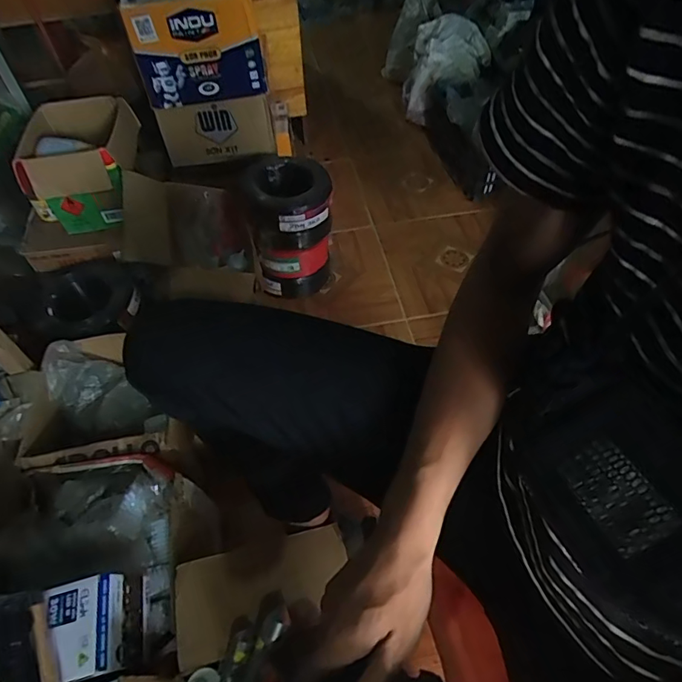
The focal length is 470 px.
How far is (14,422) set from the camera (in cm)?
83.2

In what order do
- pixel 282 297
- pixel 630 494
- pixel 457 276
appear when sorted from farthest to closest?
pixel 457 276
pixel 282 297
pixel 630 494

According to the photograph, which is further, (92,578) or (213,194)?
(213,194)

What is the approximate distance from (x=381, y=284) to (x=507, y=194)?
0.521 meters

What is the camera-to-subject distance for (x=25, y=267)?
129.3cm

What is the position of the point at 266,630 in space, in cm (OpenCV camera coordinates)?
(-9.4, 36.6, 59.8)

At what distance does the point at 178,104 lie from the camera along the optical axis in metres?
1.183

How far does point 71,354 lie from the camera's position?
0.948 m

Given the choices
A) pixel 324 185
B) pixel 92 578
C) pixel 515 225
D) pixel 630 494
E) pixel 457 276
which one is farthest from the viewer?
pixel 457 276

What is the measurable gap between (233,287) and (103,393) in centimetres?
36.5

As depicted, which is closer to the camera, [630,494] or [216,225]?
[630,494]

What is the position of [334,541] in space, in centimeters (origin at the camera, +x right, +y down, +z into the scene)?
(-0.9, 29.1, 68.6)

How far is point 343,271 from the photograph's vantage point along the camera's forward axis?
1391 millimetres

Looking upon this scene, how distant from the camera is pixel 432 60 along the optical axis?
163.0 centimetres

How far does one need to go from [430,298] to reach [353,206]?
0.389 metres

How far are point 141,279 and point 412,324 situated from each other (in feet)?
2.269

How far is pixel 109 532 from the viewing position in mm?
704

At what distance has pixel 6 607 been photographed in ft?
1.751

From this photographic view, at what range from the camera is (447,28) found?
164.0 centimetres

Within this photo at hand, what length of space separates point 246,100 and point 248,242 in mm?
353

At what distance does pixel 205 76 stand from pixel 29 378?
30.64 inches

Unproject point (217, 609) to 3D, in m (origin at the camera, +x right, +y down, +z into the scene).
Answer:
(-0.165, 0.359, 0.630)

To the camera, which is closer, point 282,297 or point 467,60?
point 282,297
